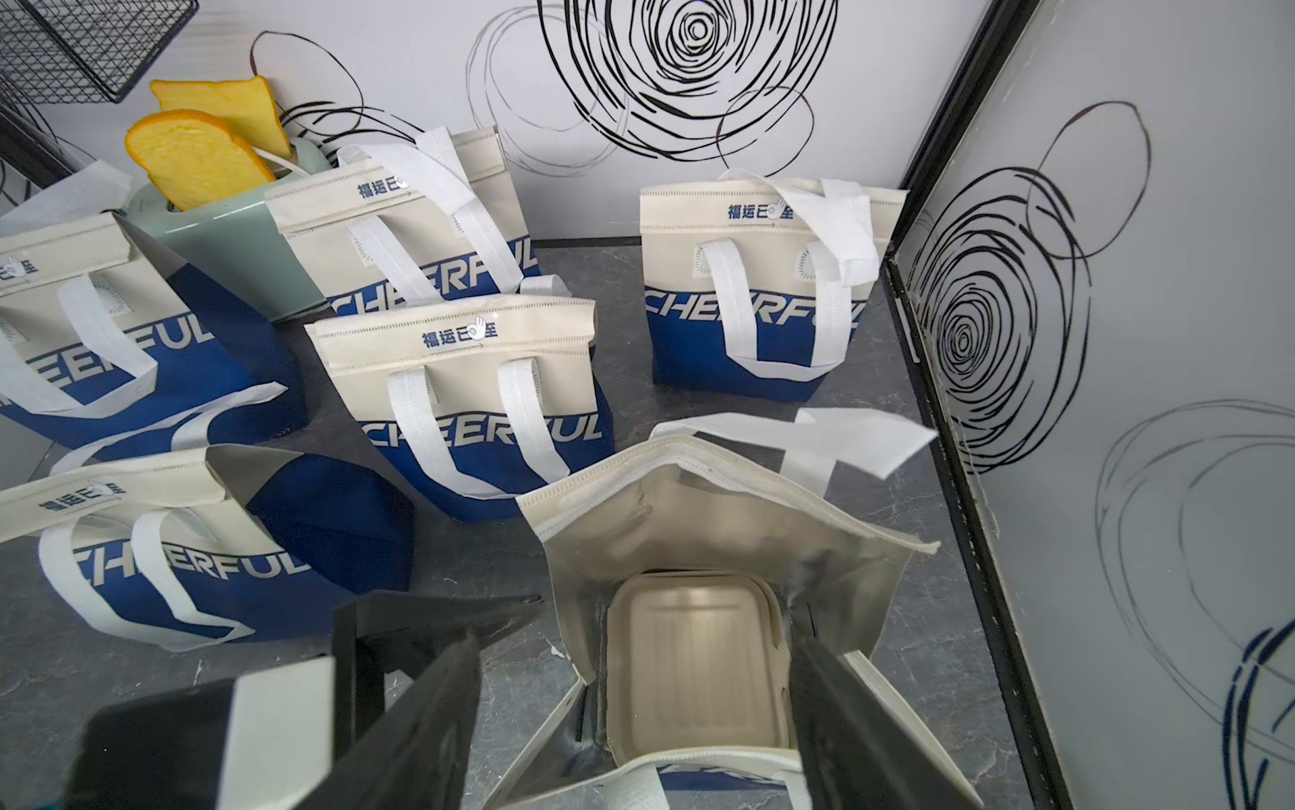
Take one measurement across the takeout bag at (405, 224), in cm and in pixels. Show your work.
Physical size ≈ 19.4 cm
Endpoints: (291, 247), (518, 202)
Size in the image = √((518 − 291)² + (247 − 202)²) = 231 px
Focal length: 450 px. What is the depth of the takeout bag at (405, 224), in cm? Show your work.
Depth = focal length × physical size / size in the image = 450 × 19.4 / 231 = 37.8 cm
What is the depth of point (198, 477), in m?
0.27
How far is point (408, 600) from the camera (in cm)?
20.4
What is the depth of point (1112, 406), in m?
0.37
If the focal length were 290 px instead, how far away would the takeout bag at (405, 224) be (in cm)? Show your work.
Depth = focal length × physical size / size in the image = 290 × 19.4 / 231 = 24.4 cm
